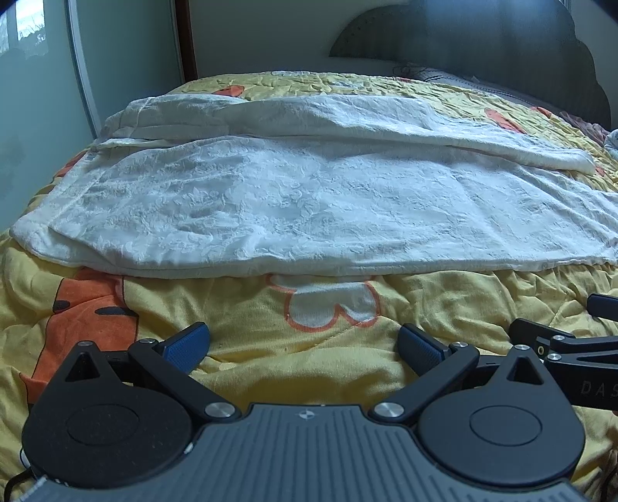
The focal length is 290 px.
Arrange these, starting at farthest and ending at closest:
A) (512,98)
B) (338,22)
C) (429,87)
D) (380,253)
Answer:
(338,22)
(512,98)
(429,87)
(380,253)

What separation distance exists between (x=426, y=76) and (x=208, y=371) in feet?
4.286

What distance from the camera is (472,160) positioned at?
0.851 feet

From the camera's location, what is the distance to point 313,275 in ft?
0.488

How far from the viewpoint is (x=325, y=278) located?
0.149 m

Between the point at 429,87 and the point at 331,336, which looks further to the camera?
the point at 429,87

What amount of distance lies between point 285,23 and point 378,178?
55.97 inches

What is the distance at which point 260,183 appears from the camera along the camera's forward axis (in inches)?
8.62

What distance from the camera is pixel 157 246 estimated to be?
16.6 centimetres

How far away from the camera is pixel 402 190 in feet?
0.687

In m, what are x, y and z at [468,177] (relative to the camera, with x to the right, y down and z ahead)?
(0.155, -0.081, 0.234)

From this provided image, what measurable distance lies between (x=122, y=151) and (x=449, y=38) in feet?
5.080

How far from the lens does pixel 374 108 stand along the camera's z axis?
31.3cm

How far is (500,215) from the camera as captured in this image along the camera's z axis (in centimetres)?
19.8

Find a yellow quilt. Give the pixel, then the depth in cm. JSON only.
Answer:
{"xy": [309, 363], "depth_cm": 11.0}

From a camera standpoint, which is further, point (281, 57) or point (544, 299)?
point (281, 57)

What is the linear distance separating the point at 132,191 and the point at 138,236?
80 millimetres

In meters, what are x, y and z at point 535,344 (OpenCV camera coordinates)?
(0.118, 0.042, 0.110)
